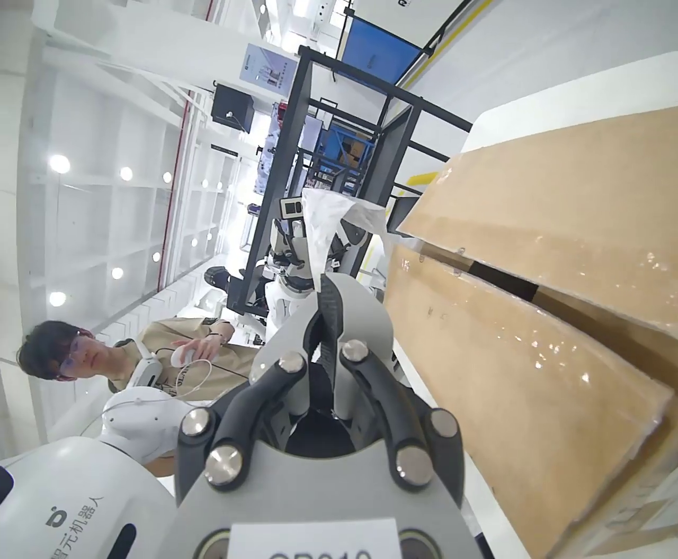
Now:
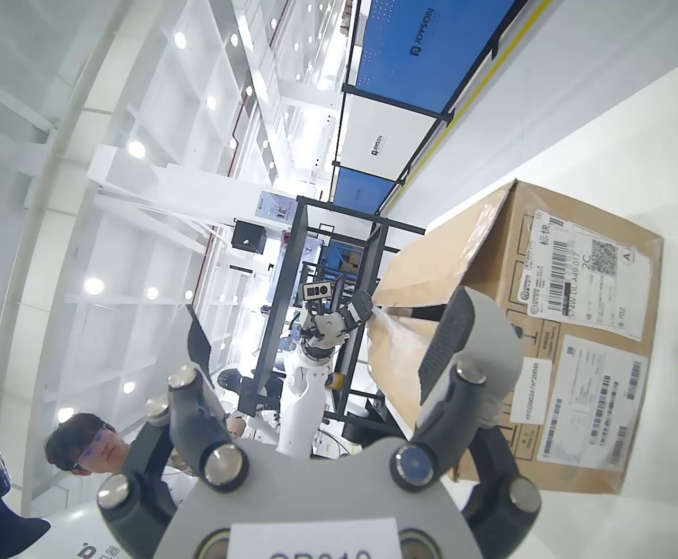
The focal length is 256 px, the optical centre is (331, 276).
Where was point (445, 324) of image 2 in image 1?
moved
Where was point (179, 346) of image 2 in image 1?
moved
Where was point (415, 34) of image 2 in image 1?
out of view
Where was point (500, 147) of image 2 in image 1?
[567, 26]
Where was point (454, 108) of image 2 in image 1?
out of view
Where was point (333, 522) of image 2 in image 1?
on the gripper
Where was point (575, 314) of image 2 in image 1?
out of view
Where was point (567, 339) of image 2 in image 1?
out of view
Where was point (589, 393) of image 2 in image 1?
out of view
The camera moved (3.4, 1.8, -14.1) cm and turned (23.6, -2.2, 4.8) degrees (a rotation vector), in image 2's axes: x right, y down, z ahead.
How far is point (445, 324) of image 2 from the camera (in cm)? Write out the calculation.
Same point in image 1: it moved, so can't triangulate
Depth by eye ≈ 9.4 cm
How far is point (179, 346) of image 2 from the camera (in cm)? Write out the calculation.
Same point in image 1: it moved, so can't triangulate
Depth by eye ≈ 8.5 cm
